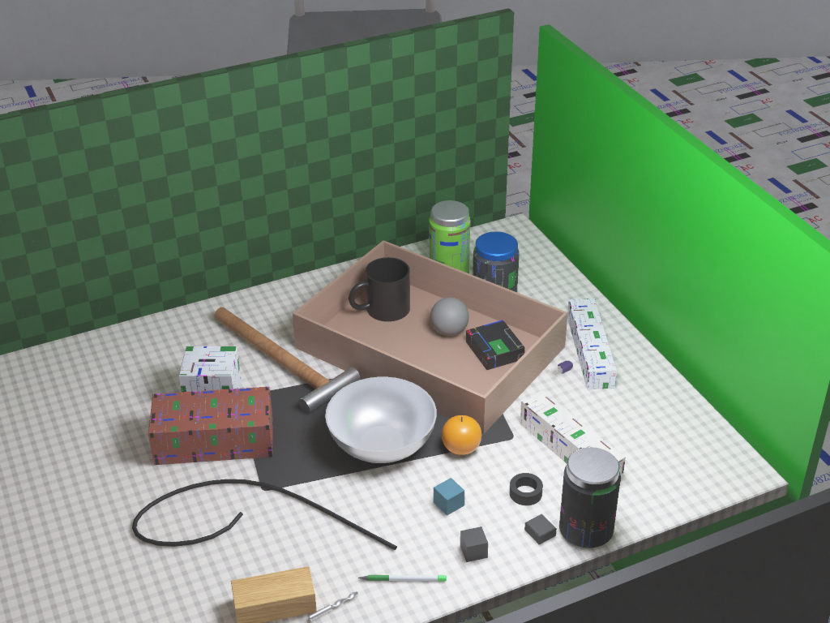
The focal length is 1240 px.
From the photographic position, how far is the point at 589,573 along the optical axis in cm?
254.3

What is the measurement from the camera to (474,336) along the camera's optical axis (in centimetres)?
209.6

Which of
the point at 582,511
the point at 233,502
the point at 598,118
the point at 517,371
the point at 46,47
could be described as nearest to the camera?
the point at 582,511

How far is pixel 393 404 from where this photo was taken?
197.3 cm

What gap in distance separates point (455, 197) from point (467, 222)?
29.7 cm

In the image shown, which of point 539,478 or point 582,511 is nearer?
point 582,511

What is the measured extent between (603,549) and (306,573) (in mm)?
422

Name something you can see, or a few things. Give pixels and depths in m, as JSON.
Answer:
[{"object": "hammer", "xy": [290, 363], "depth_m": 2.056}, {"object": "ball", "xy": [449, 316], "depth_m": 2.096}]

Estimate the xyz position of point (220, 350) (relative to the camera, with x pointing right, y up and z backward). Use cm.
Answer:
(-31.3, -6.2, -200.4)

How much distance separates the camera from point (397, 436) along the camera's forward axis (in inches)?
76.49

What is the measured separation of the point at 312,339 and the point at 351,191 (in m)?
0.391

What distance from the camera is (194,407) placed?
1.905 meters

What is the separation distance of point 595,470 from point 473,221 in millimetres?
929

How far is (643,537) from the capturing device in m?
1.780

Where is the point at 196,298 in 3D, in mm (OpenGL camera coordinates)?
(-412, 25, -2340)

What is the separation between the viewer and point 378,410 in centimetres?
197.4

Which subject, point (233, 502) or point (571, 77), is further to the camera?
point (571, 77)

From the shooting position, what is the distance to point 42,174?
2.063 m
